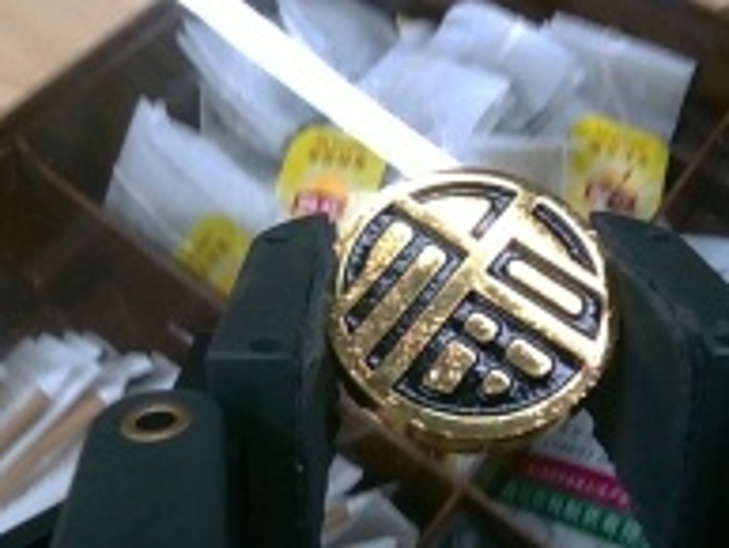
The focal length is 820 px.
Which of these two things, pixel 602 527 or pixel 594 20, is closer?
pixel 602 527

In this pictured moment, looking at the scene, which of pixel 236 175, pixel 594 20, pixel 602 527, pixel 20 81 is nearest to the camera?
pixel 602 527

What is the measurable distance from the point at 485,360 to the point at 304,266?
22mm

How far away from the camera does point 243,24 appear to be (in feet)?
0.692

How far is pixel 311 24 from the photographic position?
21.8 centimetres

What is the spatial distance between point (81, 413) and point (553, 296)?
11.8cm

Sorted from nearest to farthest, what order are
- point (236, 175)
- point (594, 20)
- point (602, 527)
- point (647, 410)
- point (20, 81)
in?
point (647, 410), point (602, 527), point (236, 175), point (594, 20), point (20, 81)

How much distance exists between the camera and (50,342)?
0.202 meters

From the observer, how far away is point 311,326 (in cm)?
8.1

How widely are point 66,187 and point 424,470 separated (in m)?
0.101

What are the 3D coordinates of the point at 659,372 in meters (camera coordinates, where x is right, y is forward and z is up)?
(0.029, 0.079, -0.009)

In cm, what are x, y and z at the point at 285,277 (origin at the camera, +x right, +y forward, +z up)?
(-0.8, 8.7, 0.0)

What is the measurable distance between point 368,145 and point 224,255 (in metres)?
0.042

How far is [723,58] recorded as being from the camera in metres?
0.195

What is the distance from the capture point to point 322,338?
0.086 metres

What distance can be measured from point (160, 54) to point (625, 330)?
151mm

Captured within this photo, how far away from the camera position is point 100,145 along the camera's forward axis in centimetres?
20.0

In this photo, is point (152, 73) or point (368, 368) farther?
point (152, 73)

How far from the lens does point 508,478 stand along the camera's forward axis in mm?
175

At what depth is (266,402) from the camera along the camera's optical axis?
0.073 m

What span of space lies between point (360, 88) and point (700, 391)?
15.1 centimetres

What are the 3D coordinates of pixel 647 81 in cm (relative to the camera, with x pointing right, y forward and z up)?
(7.3, 20.5, 4.9)

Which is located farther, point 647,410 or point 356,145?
point 356,145
